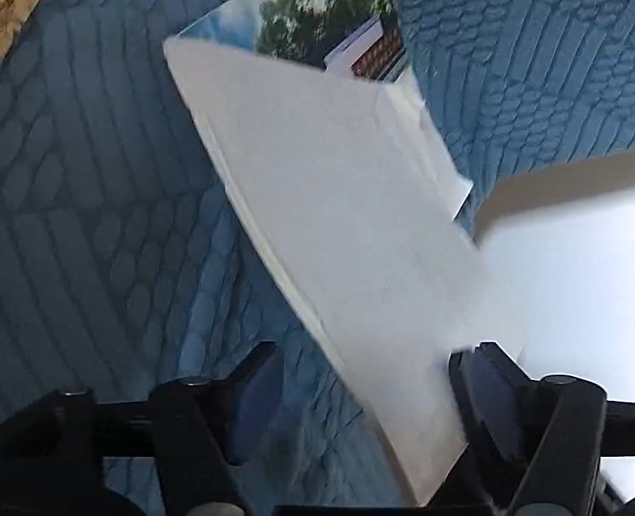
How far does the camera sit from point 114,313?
0.160 metres

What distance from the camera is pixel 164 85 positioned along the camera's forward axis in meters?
0.183

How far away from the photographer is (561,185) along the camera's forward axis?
48.4 centimetres

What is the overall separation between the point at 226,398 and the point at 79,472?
0.038 m

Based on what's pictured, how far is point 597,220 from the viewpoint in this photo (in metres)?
0.453

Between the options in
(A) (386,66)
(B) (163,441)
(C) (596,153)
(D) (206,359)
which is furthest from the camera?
(C) (596,153)

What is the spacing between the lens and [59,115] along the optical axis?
0.150 meters

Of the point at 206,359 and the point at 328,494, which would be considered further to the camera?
the point at 328,494

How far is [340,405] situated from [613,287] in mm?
297

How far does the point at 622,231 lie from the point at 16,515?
486mm

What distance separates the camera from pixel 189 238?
0.619ft

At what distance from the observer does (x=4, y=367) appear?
129 mm

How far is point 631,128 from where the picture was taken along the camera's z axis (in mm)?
332

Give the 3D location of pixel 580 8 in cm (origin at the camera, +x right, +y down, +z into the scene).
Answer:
(14.9, -14.3, 27.3)

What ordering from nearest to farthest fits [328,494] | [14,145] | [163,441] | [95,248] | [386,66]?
[163,441] < [14,145] < [95,248] < [328,494] < [386,66]

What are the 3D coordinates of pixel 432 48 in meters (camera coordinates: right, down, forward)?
(0.071, -0.132, 0.330)

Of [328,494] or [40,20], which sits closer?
[40,20]

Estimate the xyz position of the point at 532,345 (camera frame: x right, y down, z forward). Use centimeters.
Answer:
(18.1, 7.7, 44.8)

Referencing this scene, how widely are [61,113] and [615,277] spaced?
0.431 m

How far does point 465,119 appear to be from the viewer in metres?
0.369

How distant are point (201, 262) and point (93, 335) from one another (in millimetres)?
51
